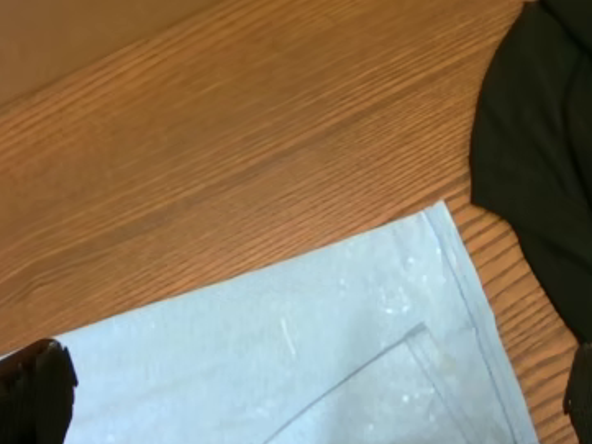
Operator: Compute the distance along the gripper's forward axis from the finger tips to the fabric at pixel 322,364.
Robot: 184 millimetres along the approach axis.
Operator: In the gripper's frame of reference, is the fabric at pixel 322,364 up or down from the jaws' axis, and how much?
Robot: It's 177 millimetres down in the gripper's frame.
